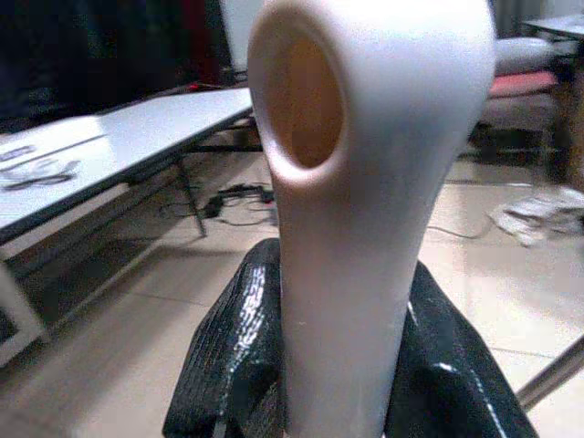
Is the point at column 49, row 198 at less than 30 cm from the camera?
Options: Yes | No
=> No
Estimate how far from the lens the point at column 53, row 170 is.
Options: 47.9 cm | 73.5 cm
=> 73.5 cm
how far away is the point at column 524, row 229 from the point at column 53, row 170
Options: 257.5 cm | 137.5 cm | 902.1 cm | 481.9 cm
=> 137.5 cm
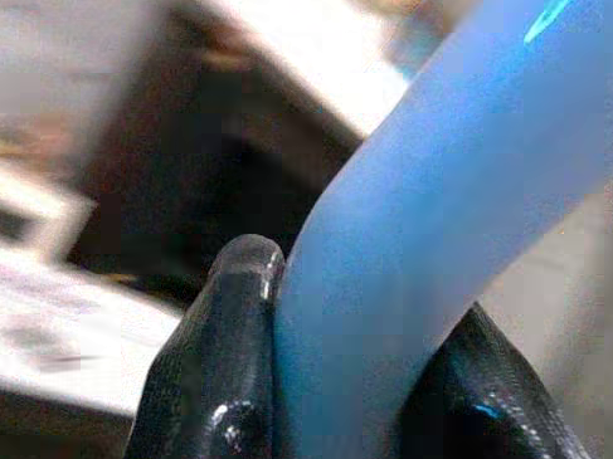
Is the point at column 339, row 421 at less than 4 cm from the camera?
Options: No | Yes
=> No
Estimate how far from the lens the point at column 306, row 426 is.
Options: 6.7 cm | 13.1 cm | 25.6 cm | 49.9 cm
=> 6.7 cm
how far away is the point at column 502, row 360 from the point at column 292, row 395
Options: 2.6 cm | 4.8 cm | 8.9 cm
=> 2.6 cm
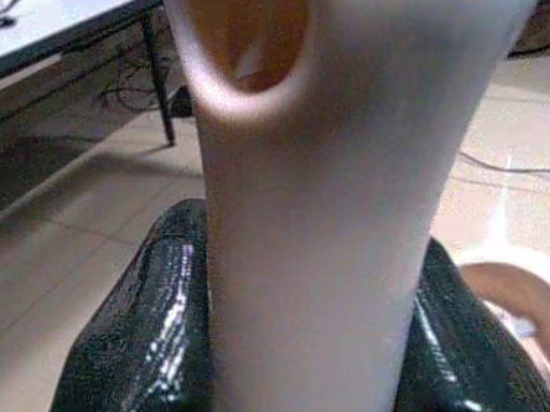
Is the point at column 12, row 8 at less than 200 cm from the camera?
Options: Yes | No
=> Yes
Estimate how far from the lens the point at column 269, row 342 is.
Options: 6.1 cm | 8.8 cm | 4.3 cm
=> 6.1 cm
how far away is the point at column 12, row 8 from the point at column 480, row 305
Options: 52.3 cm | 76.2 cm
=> 76.2 cm
